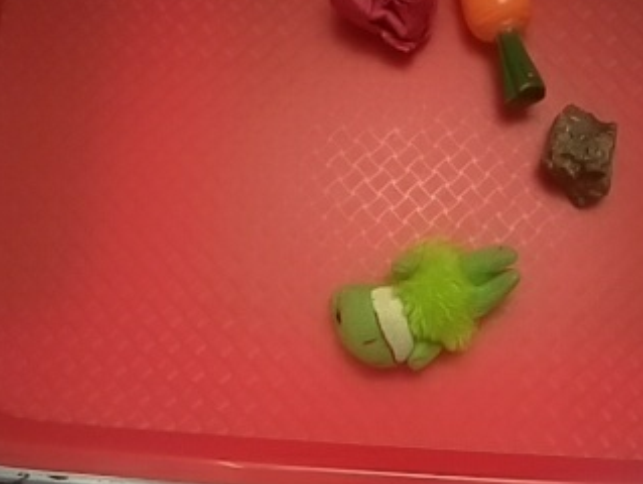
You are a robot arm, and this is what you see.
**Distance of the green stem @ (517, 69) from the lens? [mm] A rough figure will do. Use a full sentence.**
The green stem @ (517, 69) is at a depth of 280 mm.

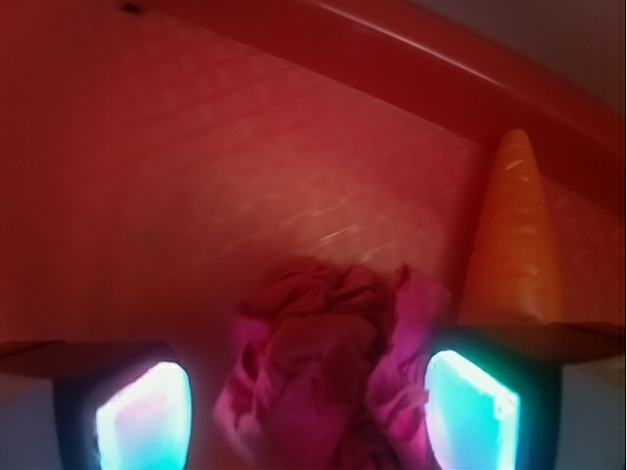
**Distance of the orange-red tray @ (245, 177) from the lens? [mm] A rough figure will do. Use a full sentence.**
The orange-red tray @ (245, 177) is at a depth of 90 mm.

